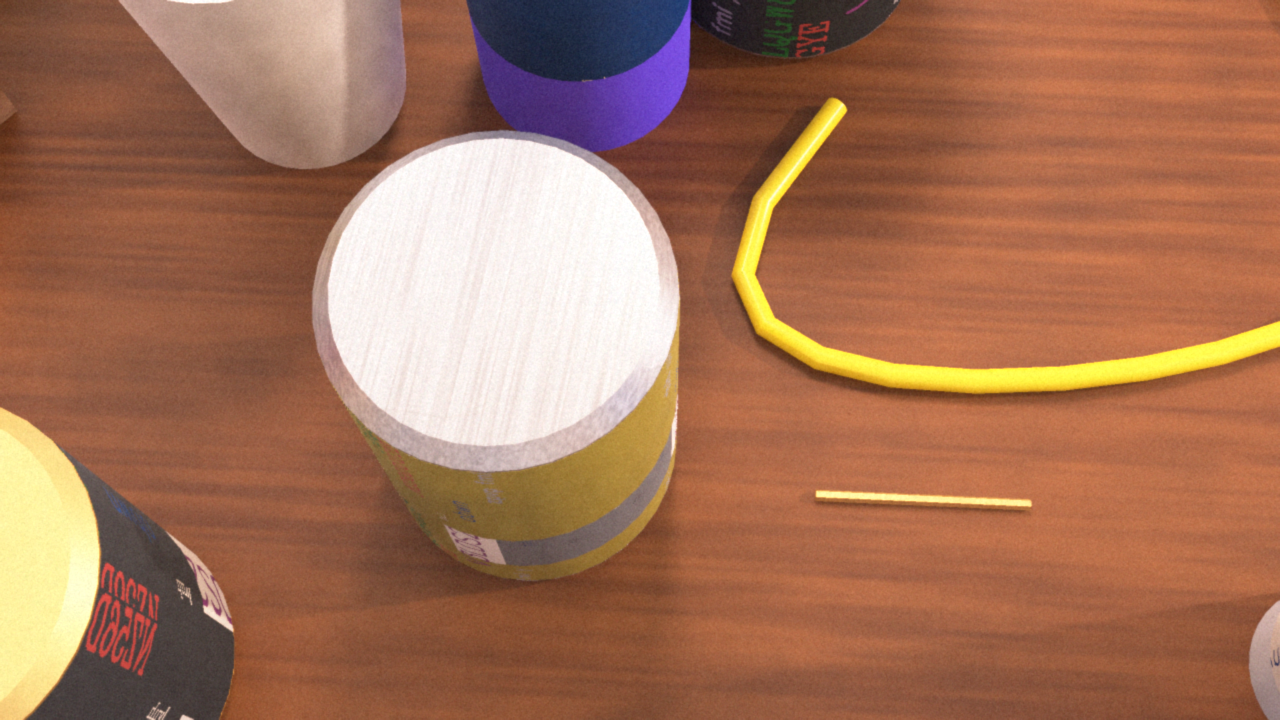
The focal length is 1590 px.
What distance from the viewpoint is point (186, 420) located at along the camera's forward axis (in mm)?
423

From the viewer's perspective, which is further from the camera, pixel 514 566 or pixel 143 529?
pixel 514 566

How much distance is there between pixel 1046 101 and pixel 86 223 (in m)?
0.273

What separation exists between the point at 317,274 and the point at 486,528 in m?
0.070

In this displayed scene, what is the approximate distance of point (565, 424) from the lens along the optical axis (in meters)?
0.306

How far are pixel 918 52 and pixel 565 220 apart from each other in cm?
17.8

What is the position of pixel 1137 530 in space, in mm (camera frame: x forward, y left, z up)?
(409, -128, -44)

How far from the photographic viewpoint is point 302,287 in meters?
0.435

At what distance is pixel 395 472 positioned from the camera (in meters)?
0.338

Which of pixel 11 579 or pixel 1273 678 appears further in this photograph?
pixel 1273 678

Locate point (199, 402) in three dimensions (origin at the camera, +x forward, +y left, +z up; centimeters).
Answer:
(42.5, 11.8, -1.1)

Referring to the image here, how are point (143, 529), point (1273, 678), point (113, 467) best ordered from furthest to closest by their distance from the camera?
point (113, 467) > point (1273, 678) > point (143, 529)

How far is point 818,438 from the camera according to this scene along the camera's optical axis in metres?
0.419

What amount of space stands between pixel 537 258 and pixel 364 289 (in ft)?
0.115

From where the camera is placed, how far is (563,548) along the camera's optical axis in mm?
375

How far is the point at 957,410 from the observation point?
42.1 cm

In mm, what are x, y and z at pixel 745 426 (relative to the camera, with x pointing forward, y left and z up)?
(420, -28, -18)

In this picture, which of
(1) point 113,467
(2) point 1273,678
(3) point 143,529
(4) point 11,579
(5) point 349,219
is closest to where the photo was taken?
(4) point 11,579

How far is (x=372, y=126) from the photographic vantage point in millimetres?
439

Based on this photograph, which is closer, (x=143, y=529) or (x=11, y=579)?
(x=11, y=579)

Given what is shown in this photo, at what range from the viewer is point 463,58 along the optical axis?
0.459 metres

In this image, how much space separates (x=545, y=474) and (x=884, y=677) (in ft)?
0.422

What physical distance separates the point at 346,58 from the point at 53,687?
0.173m
